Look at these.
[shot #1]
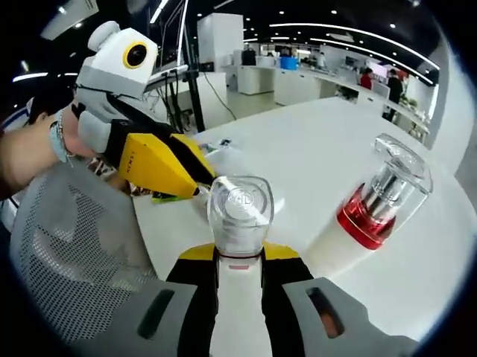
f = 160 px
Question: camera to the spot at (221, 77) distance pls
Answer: about 1662 mm

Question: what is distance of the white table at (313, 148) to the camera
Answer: about 340 mm

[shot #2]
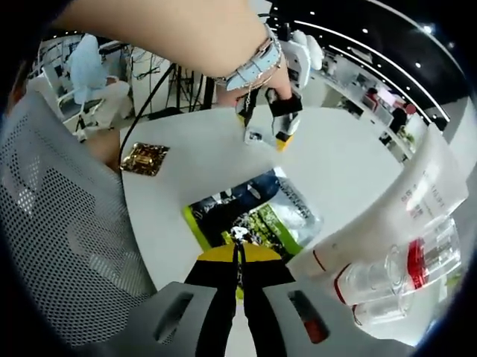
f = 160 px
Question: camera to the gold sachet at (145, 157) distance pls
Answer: about 203 mm

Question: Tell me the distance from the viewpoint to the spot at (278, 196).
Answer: about 210 mm

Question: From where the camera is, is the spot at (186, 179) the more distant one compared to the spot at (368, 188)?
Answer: no

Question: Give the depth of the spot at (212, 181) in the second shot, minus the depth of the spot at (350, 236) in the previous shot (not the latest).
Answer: 141 mm

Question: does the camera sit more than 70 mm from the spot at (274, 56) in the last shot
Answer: yes

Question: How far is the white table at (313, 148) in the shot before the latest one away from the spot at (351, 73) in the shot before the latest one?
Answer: about 3716 mm

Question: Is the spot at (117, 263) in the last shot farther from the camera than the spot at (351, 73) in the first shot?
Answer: no

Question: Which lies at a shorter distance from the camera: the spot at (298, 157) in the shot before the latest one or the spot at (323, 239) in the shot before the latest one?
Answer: the spot at (323, 239) in the shot before the latest one

